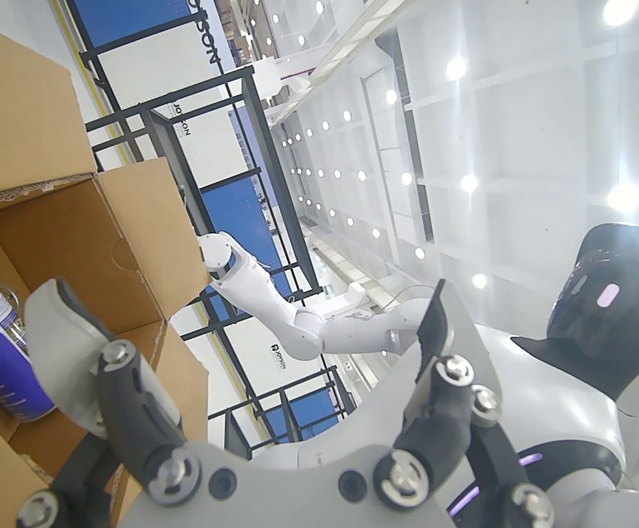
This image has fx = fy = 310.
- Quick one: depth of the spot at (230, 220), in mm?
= 3040
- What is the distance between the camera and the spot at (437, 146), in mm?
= 5408
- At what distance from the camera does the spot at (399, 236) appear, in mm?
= 6895
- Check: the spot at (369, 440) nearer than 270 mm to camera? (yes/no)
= No.
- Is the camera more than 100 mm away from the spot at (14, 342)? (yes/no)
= Yes.
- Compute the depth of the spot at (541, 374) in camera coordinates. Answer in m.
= 0.442
